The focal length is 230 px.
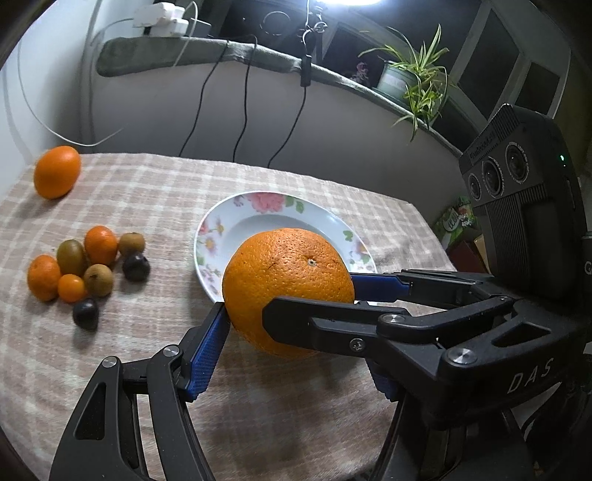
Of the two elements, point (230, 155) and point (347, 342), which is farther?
point (230, 155)

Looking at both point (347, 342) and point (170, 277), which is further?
point (170, 277)

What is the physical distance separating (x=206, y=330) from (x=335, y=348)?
0.177 feet

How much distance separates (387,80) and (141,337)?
70.4 cm

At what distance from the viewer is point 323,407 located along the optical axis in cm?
14.3

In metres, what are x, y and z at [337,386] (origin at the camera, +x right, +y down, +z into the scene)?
(0.038, 0.116, 0.159)

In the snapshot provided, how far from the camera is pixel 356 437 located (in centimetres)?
12.9

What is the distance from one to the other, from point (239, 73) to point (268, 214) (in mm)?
309

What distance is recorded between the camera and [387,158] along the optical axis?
1.757 feet

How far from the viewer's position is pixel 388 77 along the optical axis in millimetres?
444

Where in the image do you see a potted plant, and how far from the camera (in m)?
[411,78], 0.393 m

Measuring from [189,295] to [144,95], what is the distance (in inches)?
16.64

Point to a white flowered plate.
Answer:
[207,237]

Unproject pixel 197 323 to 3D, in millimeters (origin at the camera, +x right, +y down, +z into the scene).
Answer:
(-73, 61, 159)

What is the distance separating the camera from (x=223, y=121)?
1.312ft

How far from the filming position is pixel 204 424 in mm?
108

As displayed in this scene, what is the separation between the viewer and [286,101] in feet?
1.289

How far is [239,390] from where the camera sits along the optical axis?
0.136m

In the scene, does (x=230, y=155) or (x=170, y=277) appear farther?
(x=230, y=155)

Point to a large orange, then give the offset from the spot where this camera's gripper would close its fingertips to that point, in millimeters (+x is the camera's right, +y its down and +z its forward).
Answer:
(285, 266), offset (-2, -26, -31)
